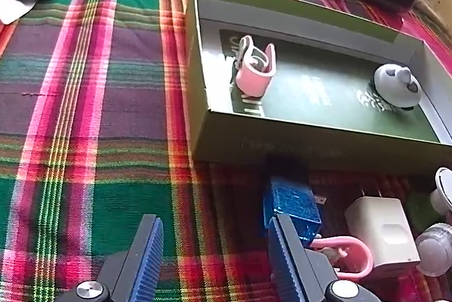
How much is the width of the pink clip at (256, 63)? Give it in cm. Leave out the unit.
2.5
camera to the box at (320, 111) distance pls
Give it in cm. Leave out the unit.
22.8
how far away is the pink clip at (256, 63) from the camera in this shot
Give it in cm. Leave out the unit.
21.6
